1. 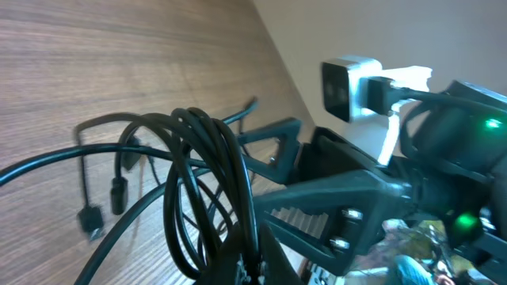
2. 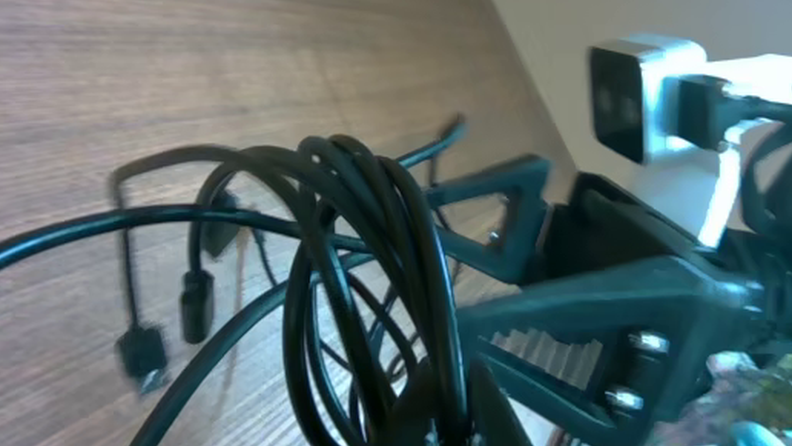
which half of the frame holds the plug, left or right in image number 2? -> Left.
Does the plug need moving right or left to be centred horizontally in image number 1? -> Right.
